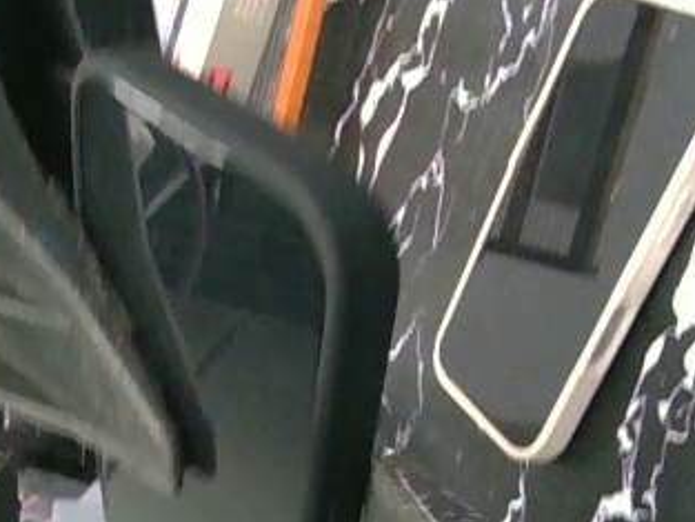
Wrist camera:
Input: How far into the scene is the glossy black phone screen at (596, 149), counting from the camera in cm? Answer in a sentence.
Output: The glossy black phone screen at (596, 149) is at a depth of 32.5 cm.
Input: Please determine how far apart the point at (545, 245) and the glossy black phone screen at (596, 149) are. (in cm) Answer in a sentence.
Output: The real-world distance between the point at (545, 245) and the glossy black phone screen at (596, 149) is approximately 3.5 cm.
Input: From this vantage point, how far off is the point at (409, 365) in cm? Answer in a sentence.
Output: The point at (409, 365) is at a depth of 41.5 cm.
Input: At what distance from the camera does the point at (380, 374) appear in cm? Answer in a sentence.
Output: The camera sees the point at (380, 374) at a depth of 14.0 cm.
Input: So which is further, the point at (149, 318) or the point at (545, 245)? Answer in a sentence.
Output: As for the point at (149, 318) and the point at (545, 245), the farther away is the point at (545, 245).
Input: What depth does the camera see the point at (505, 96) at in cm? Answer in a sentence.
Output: The camera is separated from the point at (505, 96) by 39.0 cm.
